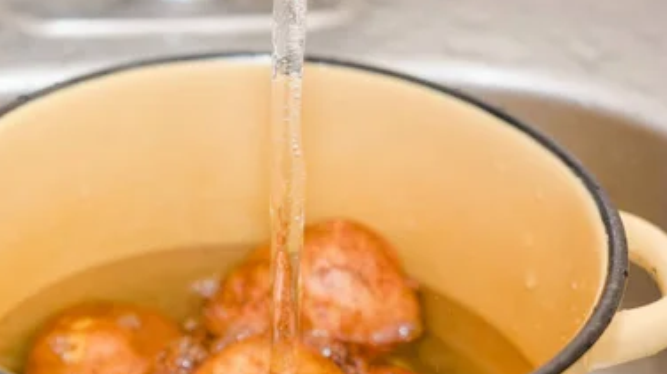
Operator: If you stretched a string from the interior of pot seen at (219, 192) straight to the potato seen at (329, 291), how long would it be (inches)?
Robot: 2.1 inches
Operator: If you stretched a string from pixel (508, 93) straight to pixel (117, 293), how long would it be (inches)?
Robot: 7.2 inches
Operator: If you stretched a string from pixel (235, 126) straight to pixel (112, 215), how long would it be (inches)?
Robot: 1.9 inches
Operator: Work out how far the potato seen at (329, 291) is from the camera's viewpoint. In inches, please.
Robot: 22.6 inches
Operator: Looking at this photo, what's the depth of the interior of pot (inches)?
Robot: 23.8 inches
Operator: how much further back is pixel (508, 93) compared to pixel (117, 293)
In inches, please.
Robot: 3.7 inches
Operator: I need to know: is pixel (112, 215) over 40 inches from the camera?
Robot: No
